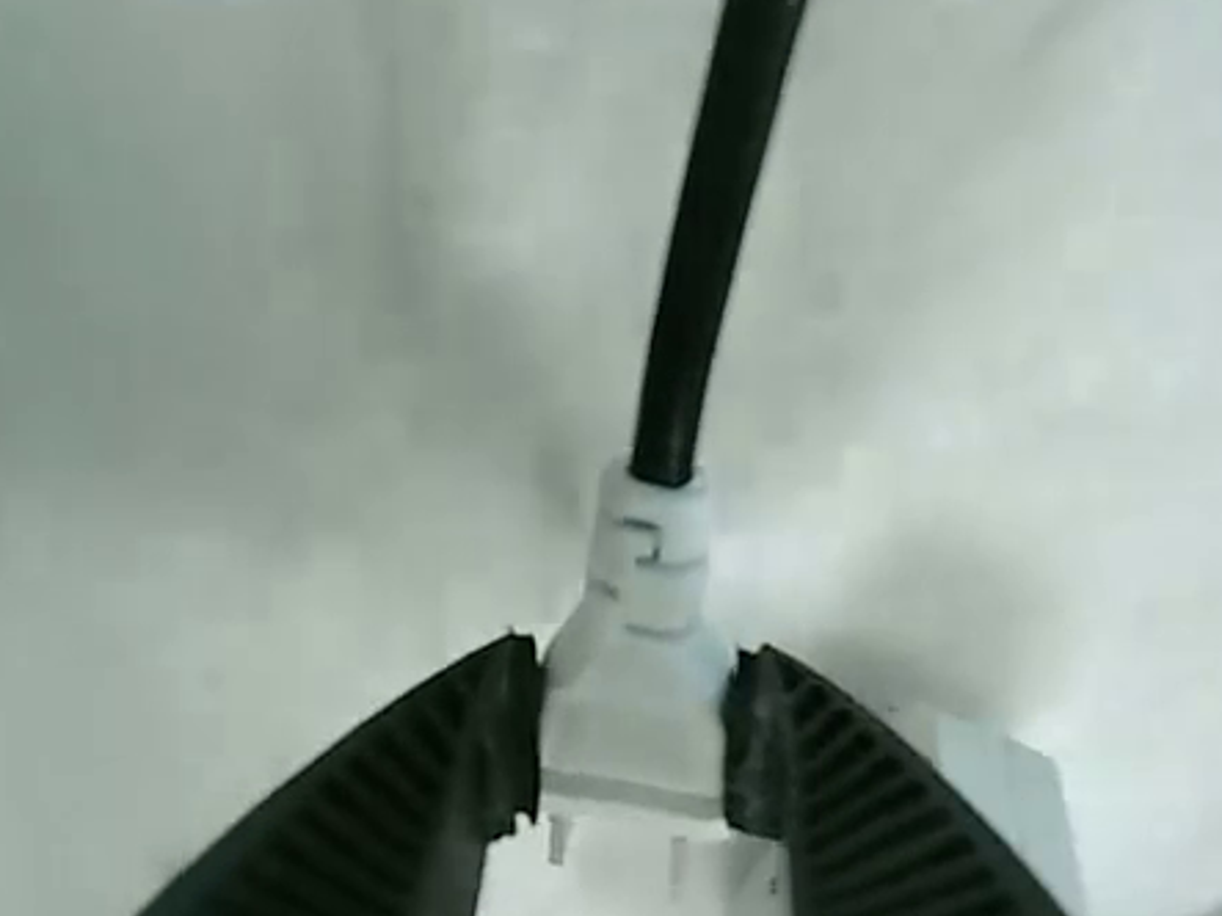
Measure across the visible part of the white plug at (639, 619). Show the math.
Physical size ≈ 3.5 cm
Edge pixels: (632, 822), (644, 482)
Size in pixels = sqrt((644 - 632)^2 + (822 - 482)^2) = 340 px
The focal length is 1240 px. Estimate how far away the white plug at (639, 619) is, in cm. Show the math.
Depth = focal length * physical size / size in pixels = 1240 * 3.5 / 340 = 12.8 cm
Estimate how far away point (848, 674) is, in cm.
15.0
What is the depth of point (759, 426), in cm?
13.6
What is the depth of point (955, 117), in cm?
12.1
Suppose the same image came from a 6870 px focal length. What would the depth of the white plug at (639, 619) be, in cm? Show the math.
Depth = focal length * physical size / size in pixels = 6870 * 3.5 / 340 = 70.7 cm
